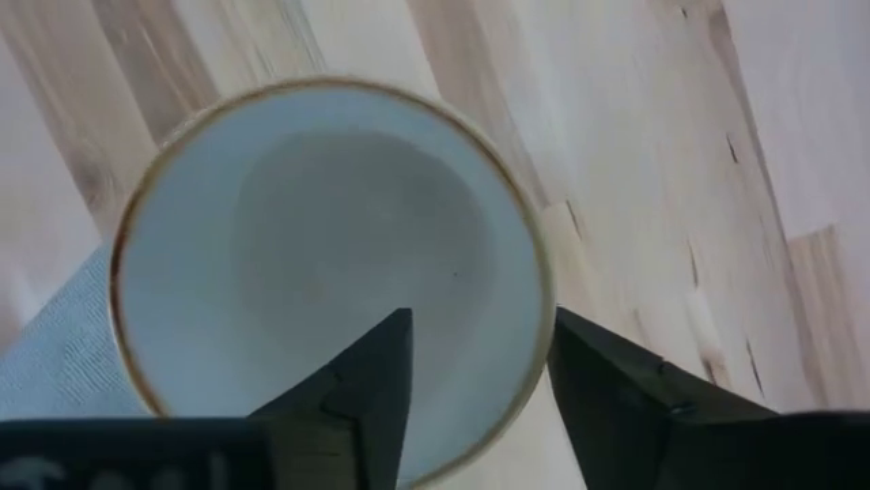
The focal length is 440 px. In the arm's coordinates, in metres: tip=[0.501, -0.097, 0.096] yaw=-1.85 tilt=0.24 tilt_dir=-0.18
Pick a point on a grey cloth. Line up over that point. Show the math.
Grey cloth: at (61, 369)
Spot straight below the gripper: (464, 260)
Error right in the image: about -0.188 m
Error up in the image: about -0.049 m
Image right, in the arm's axes = (cos(yaw), sin(yaw)) = (cos(-1.85), sin(-1.85)) = (-0.276, -0.961)
Image up, in the arm's axes = (-sin(yaw), cos(yaw)) = (0.961, -0.276)
Move = error right * image right + error up * image up = -0.188 * (-0.276, -0.961) + (-0.049) * (0.961, -0.276) = (0.005, 0.194) m
Goal = tip + move = (0.501, -0.097) + (0.005, 0.194) = (0.506, 0.097) m
Length of the move = sqrt(0.005^2 + 0.194^2) = 0.194 m
Lined up already (within 0.02 m)? 0.194 >= 0.02, so no
